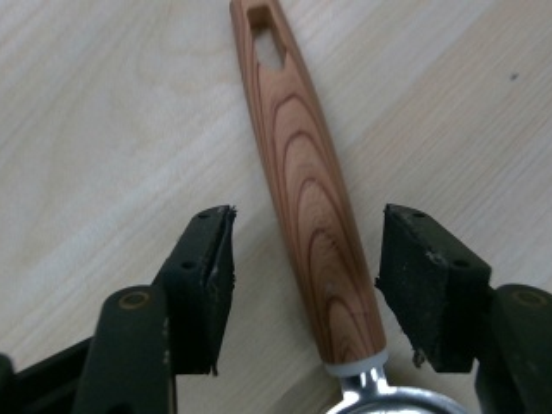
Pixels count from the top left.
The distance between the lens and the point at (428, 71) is 13.0cm.
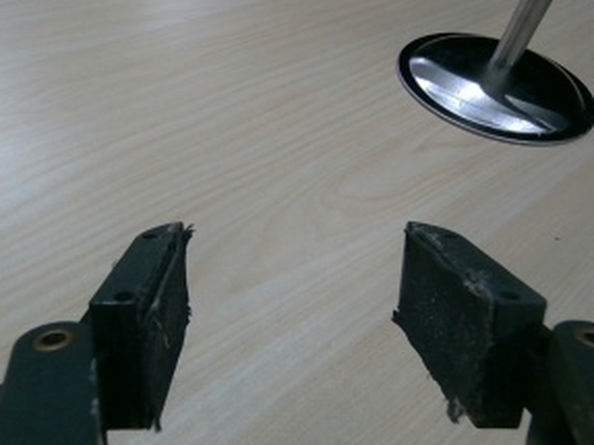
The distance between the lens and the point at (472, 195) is 27.6cm.
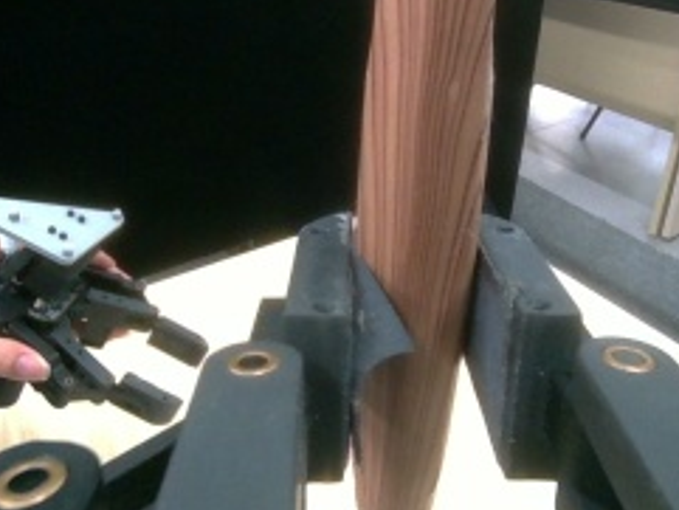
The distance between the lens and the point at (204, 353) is 42.8cm.
